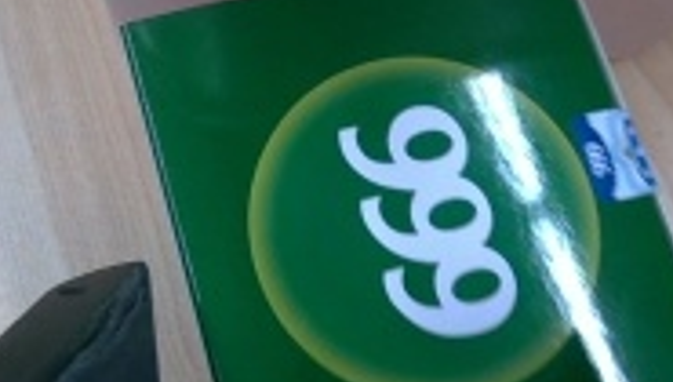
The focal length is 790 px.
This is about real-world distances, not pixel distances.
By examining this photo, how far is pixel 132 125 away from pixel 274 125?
0.350 feet

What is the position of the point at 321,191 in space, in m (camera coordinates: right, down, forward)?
(-0.002, 0.000, 0.098)

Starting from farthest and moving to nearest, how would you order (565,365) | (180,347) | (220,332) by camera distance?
(180,347)
(565,365)
(220,332)

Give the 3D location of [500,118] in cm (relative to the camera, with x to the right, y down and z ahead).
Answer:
(2.2, -1.0, 10.5)

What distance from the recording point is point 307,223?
0.097 m

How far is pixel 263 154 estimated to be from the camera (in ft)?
0.325

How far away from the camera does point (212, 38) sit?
10.4cm

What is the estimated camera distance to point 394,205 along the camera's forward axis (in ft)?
0.322

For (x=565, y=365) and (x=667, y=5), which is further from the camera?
(x=667, y=5)

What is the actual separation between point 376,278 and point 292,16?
37 millimetres

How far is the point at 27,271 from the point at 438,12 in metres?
0.120

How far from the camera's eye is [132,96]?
20.0 cm

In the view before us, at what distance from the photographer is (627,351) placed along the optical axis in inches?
4.15

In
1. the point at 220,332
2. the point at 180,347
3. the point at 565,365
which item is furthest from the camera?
the point at 180,347

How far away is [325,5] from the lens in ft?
0.358

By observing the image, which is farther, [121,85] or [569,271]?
[121,85]

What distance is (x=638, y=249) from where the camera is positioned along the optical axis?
109 mm

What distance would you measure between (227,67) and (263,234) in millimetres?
22

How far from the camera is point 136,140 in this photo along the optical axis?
19.7 centimetres

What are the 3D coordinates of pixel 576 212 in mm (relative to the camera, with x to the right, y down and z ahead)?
(32, 3, 103)

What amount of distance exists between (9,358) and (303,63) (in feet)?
0.168

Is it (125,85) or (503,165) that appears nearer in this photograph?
(503,165)
